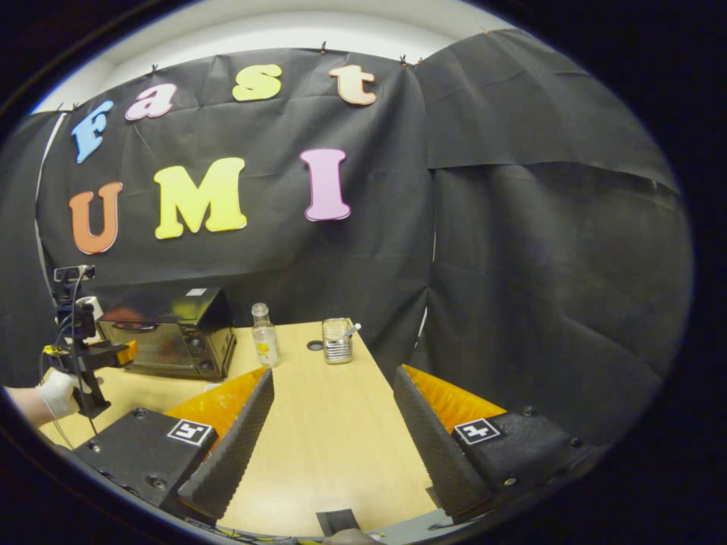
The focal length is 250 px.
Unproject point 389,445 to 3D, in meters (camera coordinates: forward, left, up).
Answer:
(0.339, -0.064, -0.357)

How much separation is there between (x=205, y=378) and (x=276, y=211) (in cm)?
63.9

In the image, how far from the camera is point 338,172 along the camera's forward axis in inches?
31.70

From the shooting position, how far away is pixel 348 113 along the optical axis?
30.34 inches

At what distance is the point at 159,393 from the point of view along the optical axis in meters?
0.369

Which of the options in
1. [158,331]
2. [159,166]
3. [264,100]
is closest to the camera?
[158,331]

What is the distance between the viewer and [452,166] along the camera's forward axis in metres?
0.806

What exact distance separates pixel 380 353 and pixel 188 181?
45.38 inches

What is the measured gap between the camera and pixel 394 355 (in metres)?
1.121

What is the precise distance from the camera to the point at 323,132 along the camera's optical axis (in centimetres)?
76.4

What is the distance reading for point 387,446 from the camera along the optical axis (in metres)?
0.338

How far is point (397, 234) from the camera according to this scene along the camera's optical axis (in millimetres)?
962

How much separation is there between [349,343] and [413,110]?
3.536 feet

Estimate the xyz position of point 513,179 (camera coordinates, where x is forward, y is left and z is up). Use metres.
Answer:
(0.589, -0.468, 0.316)

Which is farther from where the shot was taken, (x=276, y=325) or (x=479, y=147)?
(x=276, y=325)

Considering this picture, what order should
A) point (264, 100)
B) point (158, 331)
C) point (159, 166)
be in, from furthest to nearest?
point (264, 100)
point (159, 166)
point (158, 331)

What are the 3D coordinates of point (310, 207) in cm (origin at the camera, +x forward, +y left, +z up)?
(80.6, 18.0, 25.8)

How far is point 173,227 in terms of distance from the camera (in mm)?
655

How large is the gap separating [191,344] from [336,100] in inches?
41.90

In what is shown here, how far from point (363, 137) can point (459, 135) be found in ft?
1.204

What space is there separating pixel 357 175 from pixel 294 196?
0.252 m

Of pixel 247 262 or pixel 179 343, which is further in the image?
pixel 247 262

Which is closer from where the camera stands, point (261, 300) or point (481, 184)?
point (481, 184)
